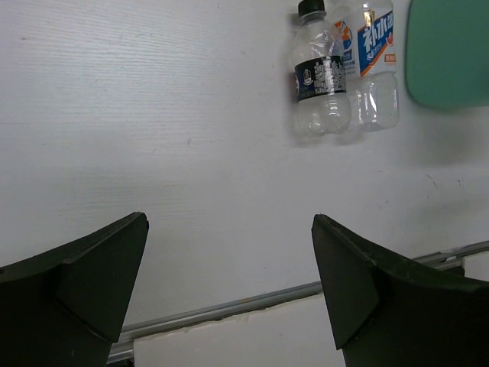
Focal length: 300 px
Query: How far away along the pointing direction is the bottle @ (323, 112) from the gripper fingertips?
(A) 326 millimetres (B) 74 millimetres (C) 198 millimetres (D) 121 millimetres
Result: C
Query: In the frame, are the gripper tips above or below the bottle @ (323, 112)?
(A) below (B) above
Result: A
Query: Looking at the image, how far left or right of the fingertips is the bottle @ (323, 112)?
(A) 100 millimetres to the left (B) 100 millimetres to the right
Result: B
